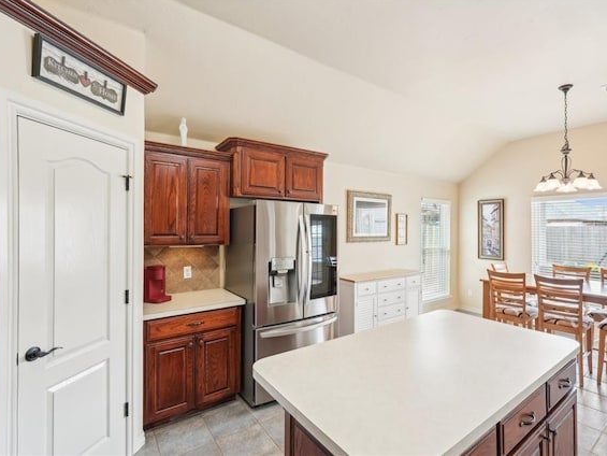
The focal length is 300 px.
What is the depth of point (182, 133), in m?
2.840
